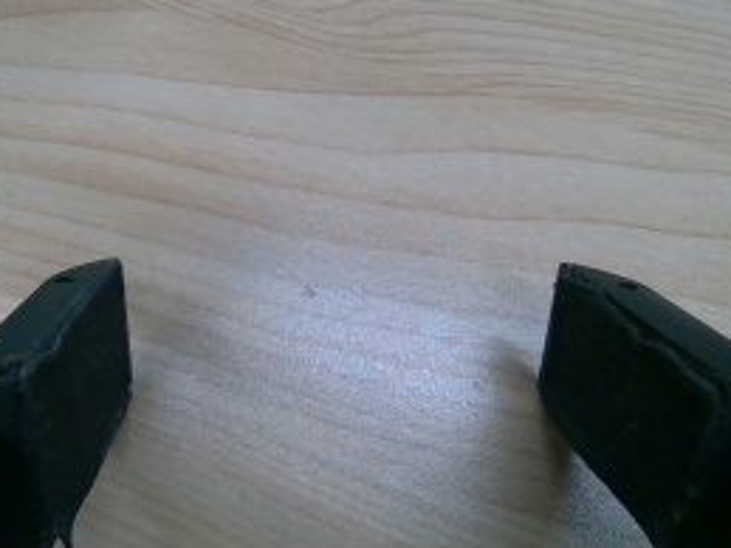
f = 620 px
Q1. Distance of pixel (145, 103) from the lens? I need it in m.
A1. approx. 0.131 meters

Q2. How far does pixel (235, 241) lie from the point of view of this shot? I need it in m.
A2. approx. 0.117 meters

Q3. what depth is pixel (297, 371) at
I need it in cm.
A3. approx. 10.6 centimeters

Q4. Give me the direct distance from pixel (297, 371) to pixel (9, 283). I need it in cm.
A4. approx. 5.6 centimeters

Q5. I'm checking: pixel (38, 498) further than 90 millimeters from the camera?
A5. no

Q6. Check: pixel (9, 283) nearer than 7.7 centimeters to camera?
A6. no

